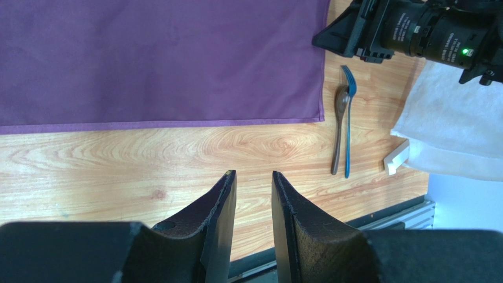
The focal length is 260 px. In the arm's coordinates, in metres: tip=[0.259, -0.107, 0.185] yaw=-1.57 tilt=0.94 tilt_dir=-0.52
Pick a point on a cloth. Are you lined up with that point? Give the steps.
Cloth: at (116, 64)
Spot straight below the gripper: (167, 147)
Gap right in the picture ~ -0.051 m
Gap up in the picture ~ 0.089 m
Picture right, in the arm's axes = (cos(yaw), sin(yaw)) = (cos(-1.57), sin(-1.57)) = (0.001, -1.000)
Picture up, in the arm's axes = (-sin(yaw), cos(yaw)) = (1.000, 0.001)
Move = gap right * picture right + gap up * picture up = -0.051 * (0.001, -1.000) + 0.089 * (1.000, 0.001) = (0.089, 0.051) m
Goal = tip + move = (0.259, -0.107) + (0.089, 0.051) = (0.348, -0.056) m
Distance to move = sqrt(0.089**2 + 0.051**2) = 0.103 m
Lined up (within 0.02 m)? 0.103 >= 0.02, so no
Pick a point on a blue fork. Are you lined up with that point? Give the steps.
Blue fork: at (351, 89)
Spot straight below the gripper: (167, 147)
Gap right in the picture ~ 0.319 m
Gap up in the picture ~ 0.088 m
Picture right, in the arm's axes = (cos(yaw), sin(yaw)) = (cos(-1.57), sin(-1.57)) = (0.001, -1.000)
Picture up, in the arm's axes = (-sin(yaw), cos(yaw)) = (1.000, 0.001)
Move = gap right * picture right + gap up * picture up = 0.319 * (0.001, -1.000) + 0.088 * (1.000, 0.001) = (0.088, -0.319) m
Goal = tip + move = (0.259, -0.107) + (0.088, -0.319) = (0.347, -0.426) m
Distance to move = sqrt(0.088**2 + (-0.319)**2) = 0.331 m
Lined up (within 0.02 m)? 0.331 >= 0.02, so no
